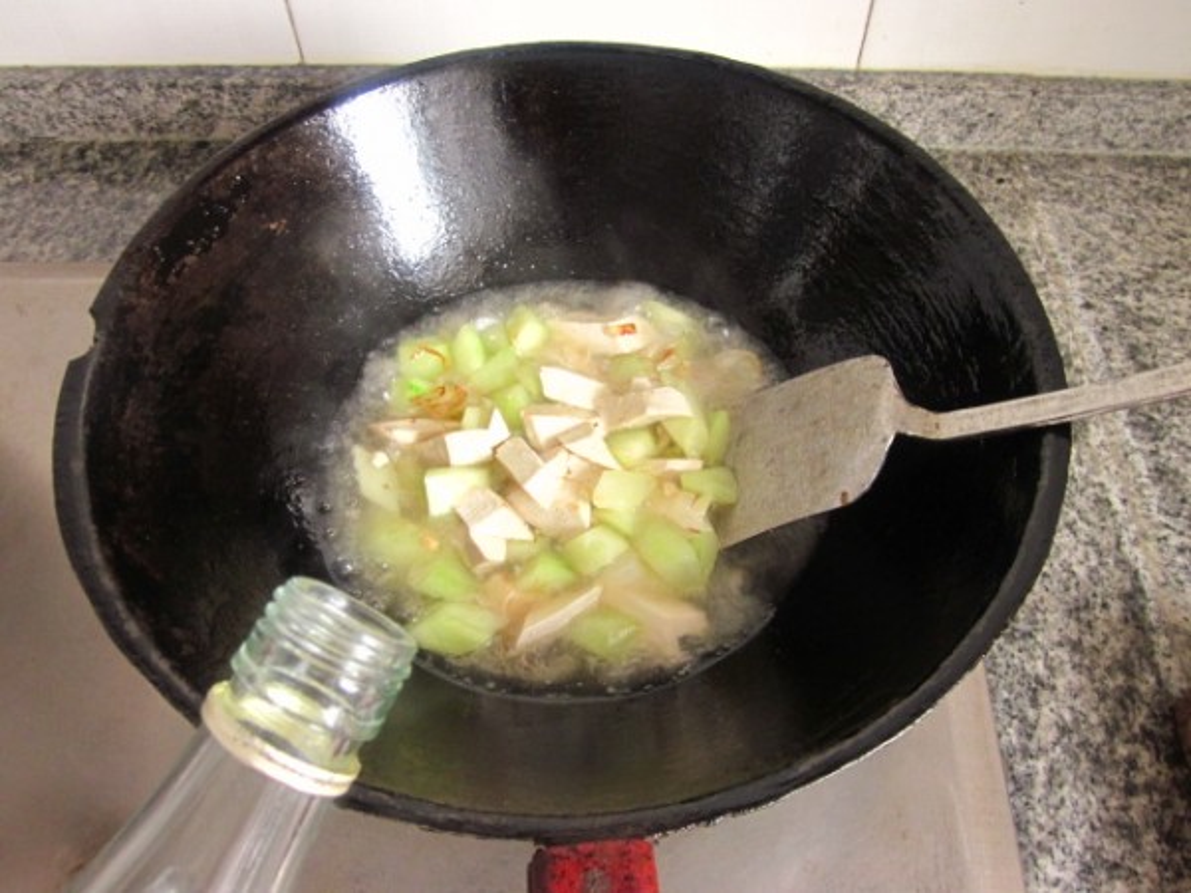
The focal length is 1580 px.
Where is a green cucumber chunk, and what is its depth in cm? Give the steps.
Location: (669, 554)
Edges: (642, 520), (699, 590)
Span in pixels = √((699 - 642)² + (590 - 520)²) = 90 px
True span ≈ 3.2 cm
Depth = focal length · true span / span in pixels = 1580 · 3.2 / 90 = 56.2 cm
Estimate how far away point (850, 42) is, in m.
0.637
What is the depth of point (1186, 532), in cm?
57.1
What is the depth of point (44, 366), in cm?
61.4
